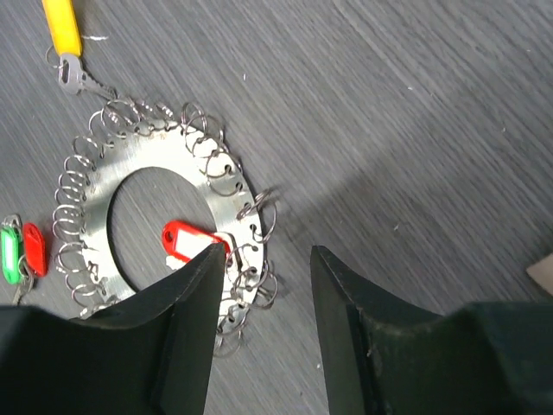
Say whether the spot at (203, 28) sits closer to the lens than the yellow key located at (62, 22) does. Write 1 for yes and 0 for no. 1
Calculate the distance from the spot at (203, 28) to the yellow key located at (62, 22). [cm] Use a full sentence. The segment joining the spot at (203, 28) and the yellow key located at (62, 22) has a length of 9.8 cm.
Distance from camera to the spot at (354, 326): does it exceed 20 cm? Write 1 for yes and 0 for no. 0
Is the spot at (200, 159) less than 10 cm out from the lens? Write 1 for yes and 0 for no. 0
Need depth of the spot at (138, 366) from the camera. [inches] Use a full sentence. The spot at (138, 366) lies at roughly 2.3 in from the camera.
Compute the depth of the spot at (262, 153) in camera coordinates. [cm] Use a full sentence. Seen from the camera, the spot at (262, 153) lies at a depth of 17.3 cm.
